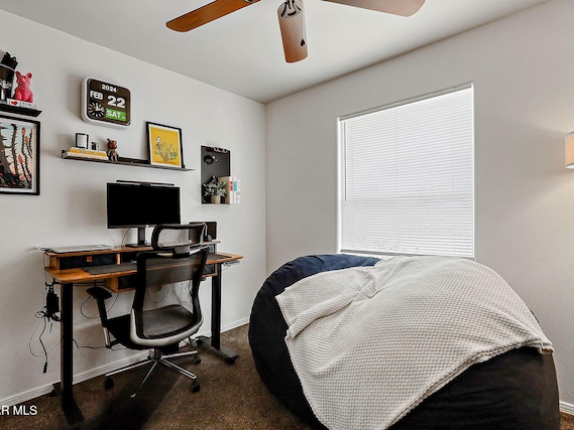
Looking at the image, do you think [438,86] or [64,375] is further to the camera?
[438,86]

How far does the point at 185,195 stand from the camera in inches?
121

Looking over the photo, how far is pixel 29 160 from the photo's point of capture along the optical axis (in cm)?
218

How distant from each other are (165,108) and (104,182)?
0.91 meters

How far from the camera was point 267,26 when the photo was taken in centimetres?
229

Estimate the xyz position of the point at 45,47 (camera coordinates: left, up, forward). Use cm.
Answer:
(173, 120, 226)

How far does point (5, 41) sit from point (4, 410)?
2.42 meters

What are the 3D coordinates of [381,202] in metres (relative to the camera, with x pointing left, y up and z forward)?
(-0.89, 0.11, 2.95)

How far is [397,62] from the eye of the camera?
274 centimetres

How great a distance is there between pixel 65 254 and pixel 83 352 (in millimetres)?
868

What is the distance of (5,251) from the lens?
6.89 feet

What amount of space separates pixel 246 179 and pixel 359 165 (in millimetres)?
1328

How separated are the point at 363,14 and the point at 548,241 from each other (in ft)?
6.39

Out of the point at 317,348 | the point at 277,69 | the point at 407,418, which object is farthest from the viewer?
the point at 277,69

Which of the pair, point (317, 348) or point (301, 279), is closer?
point (317, 348)

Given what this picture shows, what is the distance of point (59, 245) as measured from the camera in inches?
91.4

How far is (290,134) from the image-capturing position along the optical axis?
362 centimetres

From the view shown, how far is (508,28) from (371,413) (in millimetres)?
2584

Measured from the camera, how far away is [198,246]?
2.27m

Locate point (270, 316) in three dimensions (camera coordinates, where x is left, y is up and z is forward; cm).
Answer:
(10, -64, 196)

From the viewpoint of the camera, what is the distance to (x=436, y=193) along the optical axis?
2.59 m

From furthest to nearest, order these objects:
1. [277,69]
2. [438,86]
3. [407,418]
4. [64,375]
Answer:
[277,69], [438,86], [64,375], [407,418]
